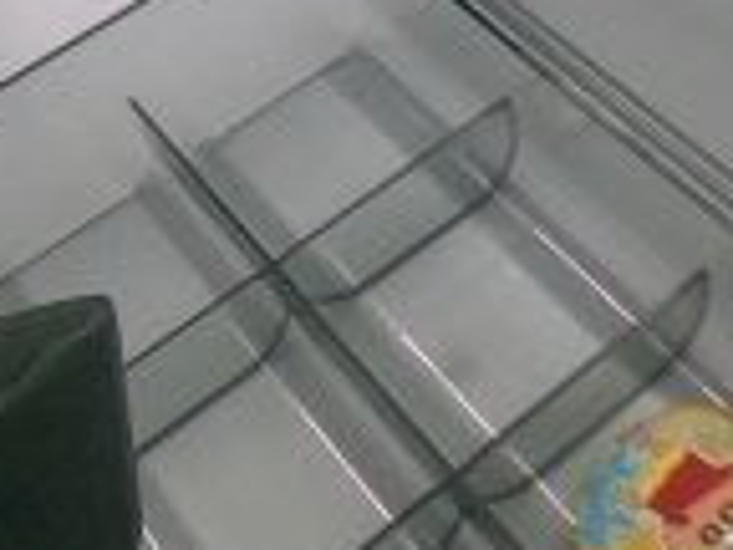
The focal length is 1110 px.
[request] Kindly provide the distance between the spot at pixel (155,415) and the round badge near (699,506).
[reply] approx. 0.111 m
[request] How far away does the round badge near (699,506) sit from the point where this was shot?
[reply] approx. 0.187 m
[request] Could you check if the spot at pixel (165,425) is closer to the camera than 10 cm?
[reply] nope
